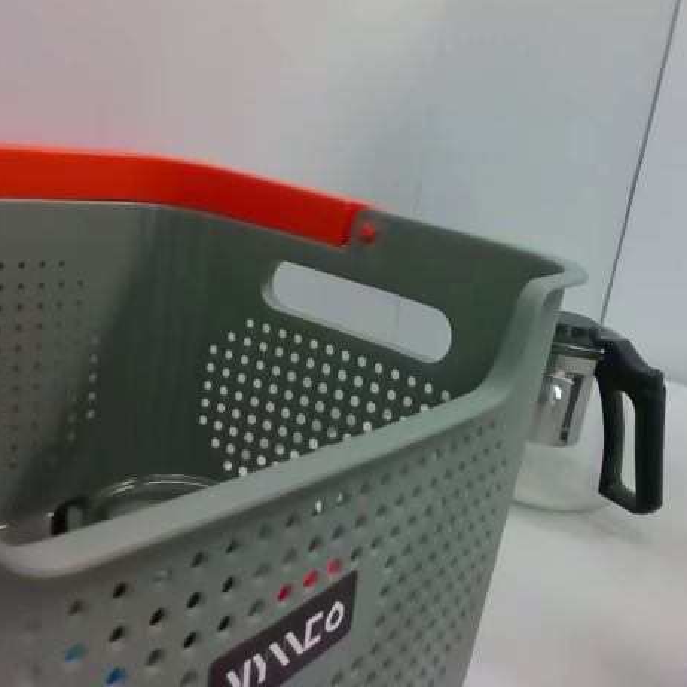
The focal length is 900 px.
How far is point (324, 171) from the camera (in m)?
0.59
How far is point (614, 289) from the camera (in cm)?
101.5
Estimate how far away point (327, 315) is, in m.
0.64
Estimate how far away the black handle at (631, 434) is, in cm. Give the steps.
True size: about 10.9 cm
Edges: (628, 341), (635, 512)
Apparent size = sqrt((635 - 628)^2 + (512 - 341)^2) = 171 px
Depth = focal length * true size / apparent size = 900 * 10.9 / 171 = 57.4 cm
